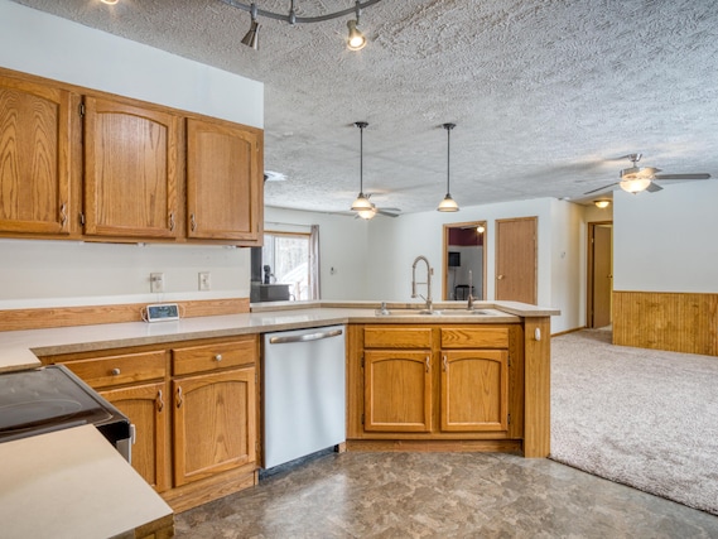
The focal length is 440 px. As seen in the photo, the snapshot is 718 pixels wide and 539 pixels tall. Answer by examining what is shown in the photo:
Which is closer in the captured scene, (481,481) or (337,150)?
(481,481)

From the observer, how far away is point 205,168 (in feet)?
8.49

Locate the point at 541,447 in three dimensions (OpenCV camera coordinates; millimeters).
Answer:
(1179, 1144, 2794)

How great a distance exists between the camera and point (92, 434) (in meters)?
0.91

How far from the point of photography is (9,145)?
2002 millimetres

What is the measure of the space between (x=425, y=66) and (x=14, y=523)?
8.81 feet

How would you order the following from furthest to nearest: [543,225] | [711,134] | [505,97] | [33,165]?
[543,225], [711,134], [505,97], [33,165]

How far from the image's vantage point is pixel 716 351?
566cm

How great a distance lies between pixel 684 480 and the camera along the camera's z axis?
2.40 metres

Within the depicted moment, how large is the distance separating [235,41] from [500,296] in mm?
6407

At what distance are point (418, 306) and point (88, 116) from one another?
2.29 meters

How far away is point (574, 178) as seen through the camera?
5.68 meters

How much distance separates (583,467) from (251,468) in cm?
194

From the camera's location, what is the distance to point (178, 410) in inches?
84.3

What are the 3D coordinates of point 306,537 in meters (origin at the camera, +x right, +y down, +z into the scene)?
(-0.24, 1.21, 2.00)

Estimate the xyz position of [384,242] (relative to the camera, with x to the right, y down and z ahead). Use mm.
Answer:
(570, -593, 9791)

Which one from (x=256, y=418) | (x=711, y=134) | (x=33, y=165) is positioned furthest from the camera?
(x=711, y=134)

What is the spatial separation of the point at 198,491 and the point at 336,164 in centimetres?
383

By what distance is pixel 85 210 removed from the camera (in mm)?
2185

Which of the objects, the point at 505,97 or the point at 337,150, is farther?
the point at 337,150

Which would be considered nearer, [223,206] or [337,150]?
[223,206]

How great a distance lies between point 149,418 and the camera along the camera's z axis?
2061mm

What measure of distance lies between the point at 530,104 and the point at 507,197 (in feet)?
13.9
